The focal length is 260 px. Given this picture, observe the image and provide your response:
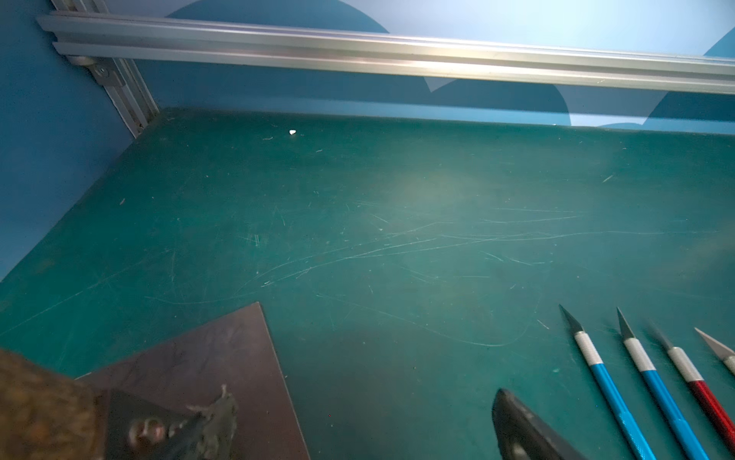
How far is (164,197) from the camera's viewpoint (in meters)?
0.235

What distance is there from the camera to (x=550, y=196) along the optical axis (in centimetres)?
26.7

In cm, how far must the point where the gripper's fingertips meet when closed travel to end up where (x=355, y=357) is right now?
6.9

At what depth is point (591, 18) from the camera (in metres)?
0.305

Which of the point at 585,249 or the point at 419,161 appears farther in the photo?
the point at 419,161

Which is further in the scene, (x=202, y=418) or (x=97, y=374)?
(x=97, y=374)

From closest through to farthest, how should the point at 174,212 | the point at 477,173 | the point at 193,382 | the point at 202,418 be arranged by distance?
1. the point at 202,418
2. the point at 193,382
3. the point at 174,212
4. the point at 477,173

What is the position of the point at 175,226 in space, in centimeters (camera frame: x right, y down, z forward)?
(-15.8, -1.3, 21.6)

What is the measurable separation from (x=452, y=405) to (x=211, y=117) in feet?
1.240

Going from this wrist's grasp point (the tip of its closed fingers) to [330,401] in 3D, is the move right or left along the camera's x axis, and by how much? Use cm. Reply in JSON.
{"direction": "left", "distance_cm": 1.9}

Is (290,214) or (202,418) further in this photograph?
(290,214)

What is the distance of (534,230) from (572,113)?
10.33 inches

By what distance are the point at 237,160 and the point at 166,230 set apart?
0.319 feet

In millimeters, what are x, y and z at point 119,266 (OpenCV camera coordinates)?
(-182, 16, 191)

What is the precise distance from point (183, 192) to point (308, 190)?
0.377 ft

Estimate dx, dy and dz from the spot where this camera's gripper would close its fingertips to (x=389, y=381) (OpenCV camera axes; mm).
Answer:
(16, 27, 60)

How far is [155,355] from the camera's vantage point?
156 millimetres

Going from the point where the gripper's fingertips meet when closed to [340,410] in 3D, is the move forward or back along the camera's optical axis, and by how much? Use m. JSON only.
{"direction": "forward", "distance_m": 0.049}

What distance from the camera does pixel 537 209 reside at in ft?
0.833

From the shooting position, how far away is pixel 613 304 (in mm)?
195

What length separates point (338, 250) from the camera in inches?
8.27

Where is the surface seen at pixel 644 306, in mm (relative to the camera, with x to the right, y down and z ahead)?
(215, 44, 196)

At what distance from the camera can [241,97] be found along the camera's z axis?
1.111 feet

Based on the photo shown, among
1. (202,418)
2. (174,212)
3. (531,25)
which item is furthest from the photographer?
(531,25)

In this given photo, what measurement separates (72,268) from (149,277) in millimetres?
58

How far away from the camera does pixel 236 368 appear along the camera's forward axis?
0.153 metres

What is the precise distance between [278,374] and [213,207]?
0.153m
